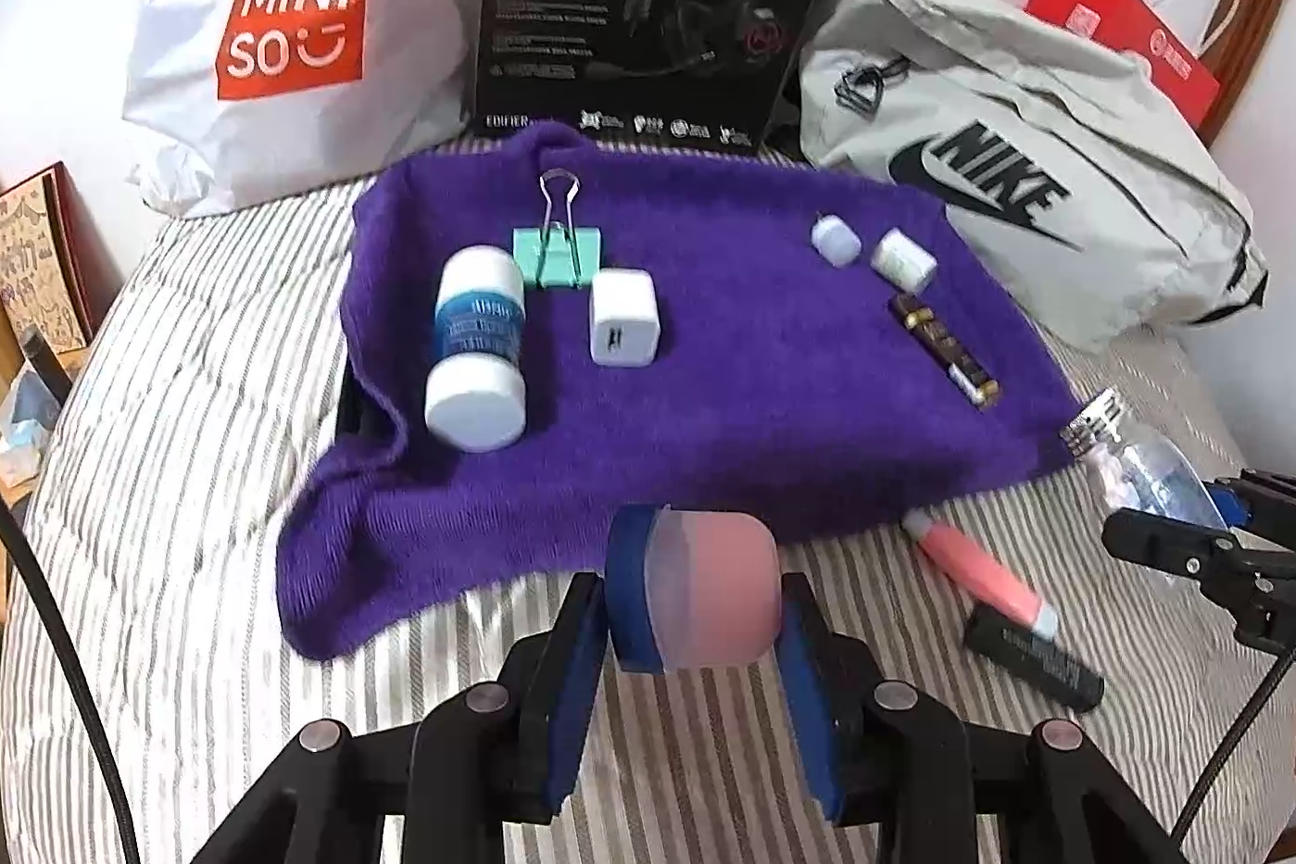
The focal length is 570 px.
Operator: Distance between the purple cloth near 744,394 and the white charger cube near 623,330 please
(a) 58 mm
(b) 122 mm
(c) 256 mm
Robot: a
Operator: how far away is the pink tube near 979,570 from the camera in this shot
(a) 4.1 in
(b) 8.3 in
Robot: b
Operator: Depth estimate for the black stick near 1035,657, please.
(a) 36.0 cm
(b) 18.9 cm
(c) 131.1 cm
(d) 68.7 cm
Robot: b
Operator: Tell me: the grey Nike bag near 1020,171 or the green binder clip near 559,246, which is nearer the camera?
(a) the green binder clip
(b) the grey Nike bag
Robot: a
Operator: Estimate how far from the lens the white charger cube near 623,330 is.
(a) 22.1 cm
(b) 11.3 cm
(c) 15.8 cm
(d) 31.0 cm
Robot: a
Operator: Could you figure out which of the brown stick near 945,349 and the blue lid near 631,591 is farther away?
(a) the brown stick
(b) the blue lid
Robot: a
